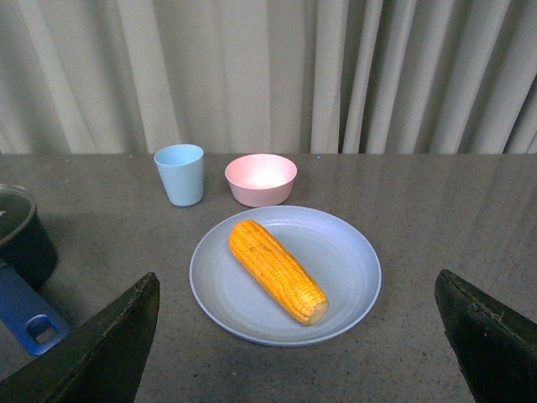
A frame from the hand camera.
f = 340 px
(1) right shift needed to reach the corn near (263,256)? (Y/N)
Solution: N
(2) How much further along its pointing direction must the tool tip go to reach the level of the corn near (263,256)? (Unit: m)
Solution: Something like 0.226 m.
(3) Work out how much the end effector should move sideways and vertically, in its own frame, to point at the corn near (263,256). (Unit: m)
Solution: The gripper should go 0.014 m to the left and 0.173 m down.
